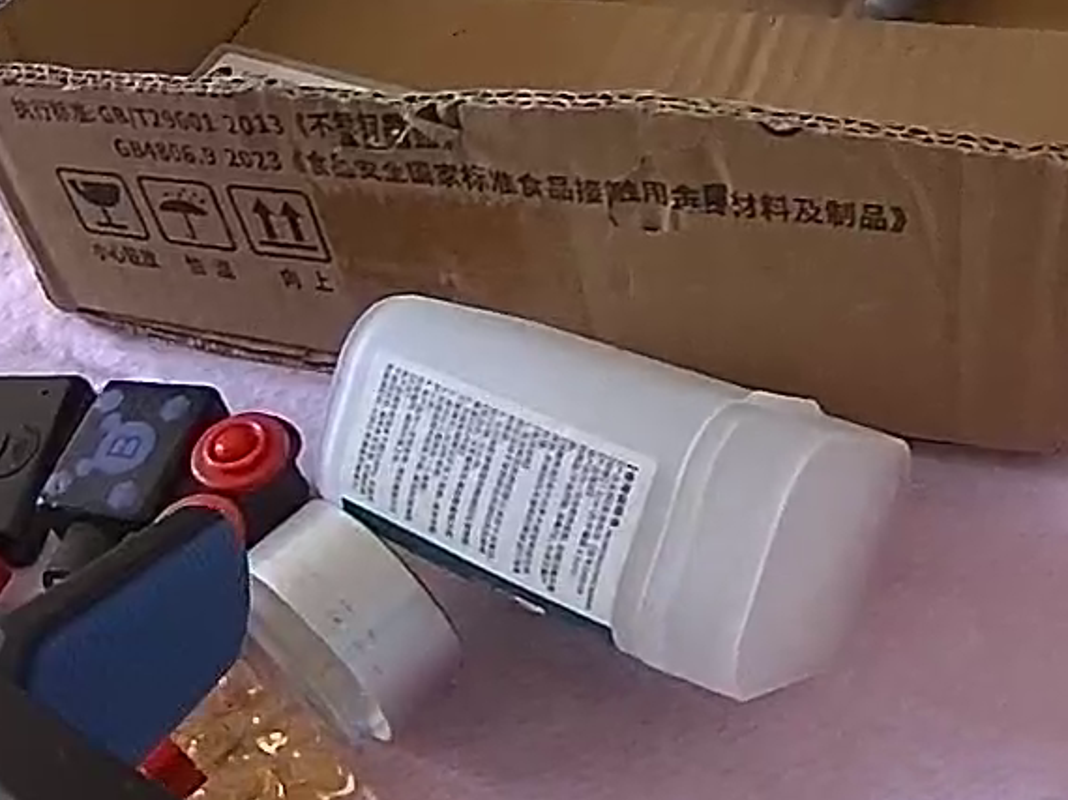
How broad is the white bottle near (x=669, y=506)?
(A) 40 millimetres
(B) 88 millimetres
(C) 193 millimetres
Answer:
(A)
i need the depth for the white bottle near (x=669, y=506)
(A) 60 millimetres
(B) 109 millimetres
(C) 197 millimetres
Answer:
(C)
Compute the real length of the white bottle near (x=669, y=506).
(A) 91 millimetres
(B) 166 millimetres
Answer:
(A)
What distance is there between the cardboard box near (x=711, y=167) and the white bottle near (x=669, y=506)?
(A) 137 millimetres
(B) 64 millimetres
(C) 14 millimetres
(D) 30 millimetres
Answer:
(B)
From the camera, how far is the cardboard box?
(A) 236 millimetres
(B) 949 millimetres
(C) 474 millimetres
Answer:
(A)
